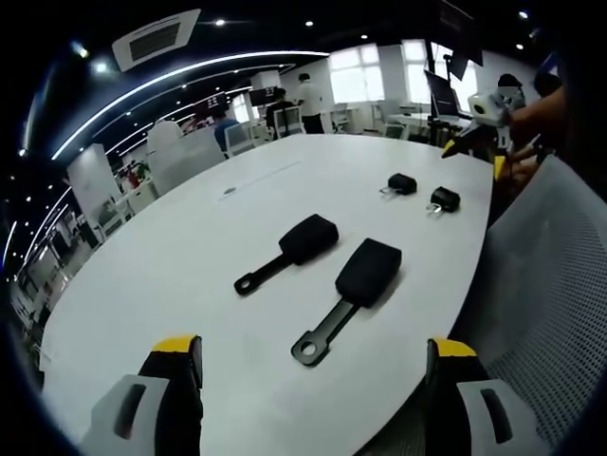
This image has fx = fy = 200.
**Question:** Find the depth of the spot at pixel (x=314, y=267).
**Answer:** 26.1 cm.

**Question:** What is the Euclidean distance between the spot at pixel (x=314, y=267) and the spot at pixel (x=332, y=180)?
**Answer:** 27.3 cm.

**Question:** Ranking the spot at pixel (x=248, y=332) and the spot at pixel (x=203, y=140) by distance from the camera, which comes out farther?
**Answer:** The spot at pixel (x=203, y=140).

